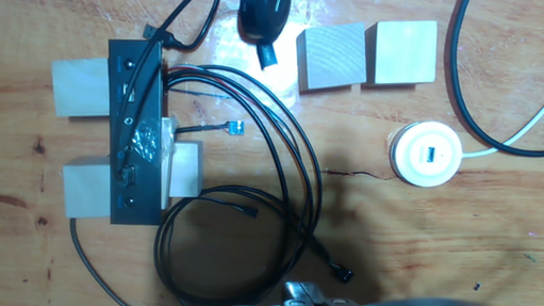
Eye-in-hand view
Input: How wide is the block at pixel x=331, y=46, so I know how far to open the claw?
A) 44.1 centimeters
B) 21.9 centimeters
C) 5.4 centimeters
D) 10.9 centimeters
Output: C
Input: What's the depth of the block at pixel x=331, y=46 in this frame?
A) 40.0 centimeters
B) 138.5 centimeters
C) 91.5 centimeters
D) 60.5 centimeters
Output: A
